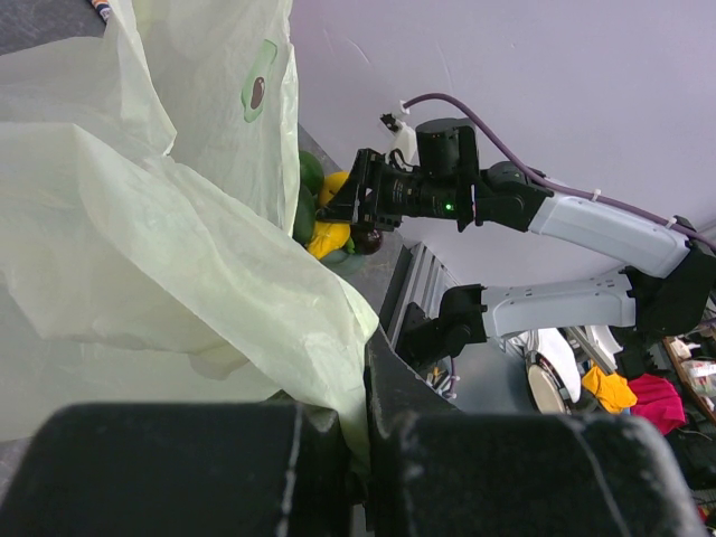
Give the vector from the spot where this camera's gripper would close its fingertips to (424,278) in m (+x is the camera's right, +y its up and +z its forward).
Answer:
(0.124, 0.004, 0.740)

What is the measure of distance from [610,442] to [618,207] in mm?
573

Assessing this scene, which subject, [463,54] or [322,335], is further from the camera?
[463,54]

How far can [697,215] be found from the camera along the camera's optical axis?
2.501ft

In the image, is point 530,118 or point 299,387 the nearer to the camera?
point 299,387

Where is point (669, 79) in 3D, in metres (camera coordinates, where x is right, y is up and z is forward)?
(0.467, 0.292, 0.663)

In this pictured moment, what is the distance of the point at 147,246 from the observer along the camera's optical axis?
86 millimetres

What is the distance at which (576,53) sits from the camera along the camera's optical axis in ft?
2.226

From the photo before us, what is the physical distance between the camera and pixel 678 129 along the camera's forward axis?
27.39 inches

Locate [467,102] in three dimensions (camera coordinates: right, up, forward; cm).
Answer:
(18.0, 29.5, 76.4)

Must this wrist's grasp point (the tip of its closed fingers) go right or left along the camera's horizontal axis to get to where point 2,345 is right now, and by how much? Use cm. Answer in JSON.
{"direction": "left", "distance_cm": 25.4}

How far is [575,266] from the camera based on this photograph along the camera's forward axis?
2.979 feet

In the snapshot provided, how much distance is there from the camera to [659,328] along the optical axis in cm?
53.8

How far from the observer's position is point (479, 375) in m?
0.854

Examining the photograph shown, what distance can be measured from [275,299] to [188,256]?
2.0 centimetres

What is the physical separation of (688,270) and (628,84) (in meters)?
0.348

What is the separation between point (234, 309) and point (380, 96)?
78.9 centimetres

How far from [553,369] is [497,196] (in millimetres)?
728

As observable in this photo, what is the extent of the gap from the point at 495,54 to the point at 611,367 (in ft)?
3.965

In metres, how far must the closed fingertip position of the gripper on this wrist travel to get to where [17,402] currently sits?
0.293

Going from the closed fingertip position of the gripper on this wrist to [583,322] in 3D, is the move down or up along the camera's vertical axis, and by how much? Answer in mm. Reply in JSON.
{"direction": "down", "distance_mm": 51}

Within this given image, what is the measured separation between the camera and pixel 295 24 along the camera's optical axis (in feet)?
2.525

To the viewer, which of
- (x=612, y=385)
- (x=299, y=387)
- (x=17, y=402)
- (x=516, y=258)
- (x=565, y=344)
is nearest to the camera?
(x=299, y=387)

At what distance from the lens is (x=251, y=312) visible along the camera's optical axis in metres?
0.085

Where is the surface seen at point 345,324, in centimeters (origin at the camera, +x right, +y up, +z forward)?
(-0.4, -1.2, 9.6)

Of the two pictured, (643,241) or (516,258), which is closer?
(643,241)

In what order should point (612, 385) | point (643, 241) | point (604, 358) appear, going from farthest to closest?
1. point (612, 385)
2. point (604, 358)
3. point (643, 241)
